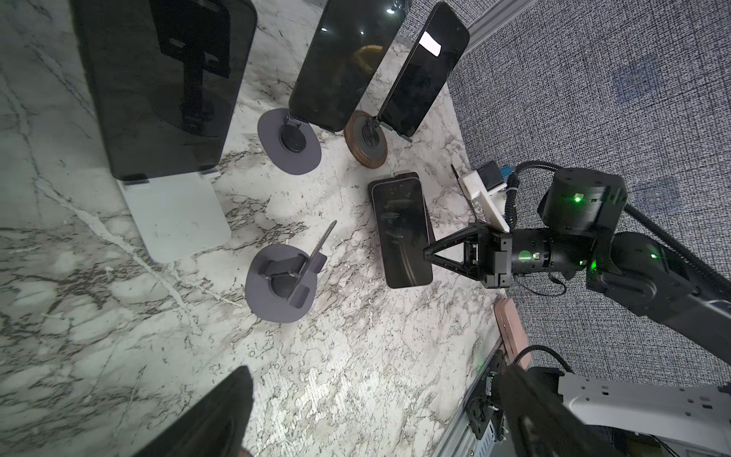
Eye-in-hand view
wrist-cam vertical offset from the tool axis to the dark phone at pixel column 347, row 65 (inches): up 4.5
jaw tips to the dark phone at pixel column 347, row 65 forward along the gripper's pointing direction (inches): 9.4
forward gap from the jaw tips along the gripper's pointing direction to the white stand at pixel column 178, row 218 (inches): 6.1
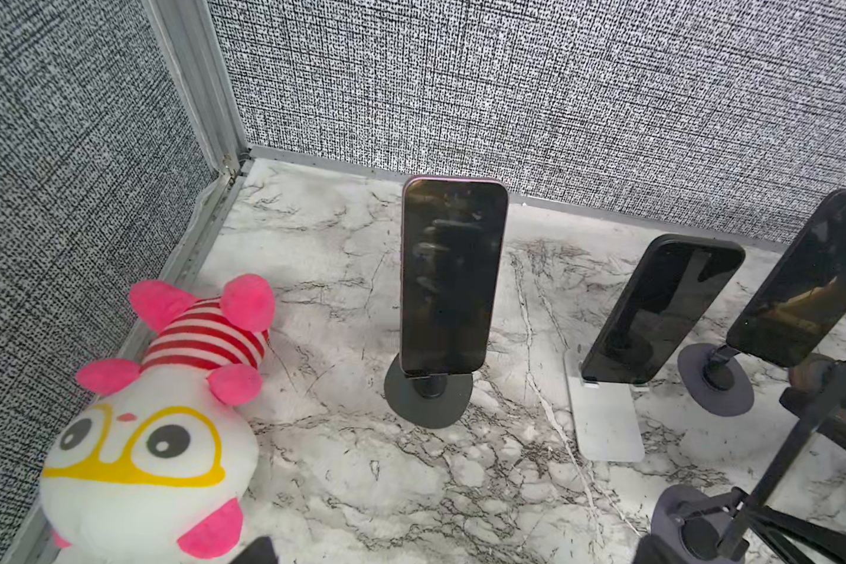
jaw tips to the plush toy at pixel column 158, row 423 forward along the gripper's pointing direction (inches): 5.6
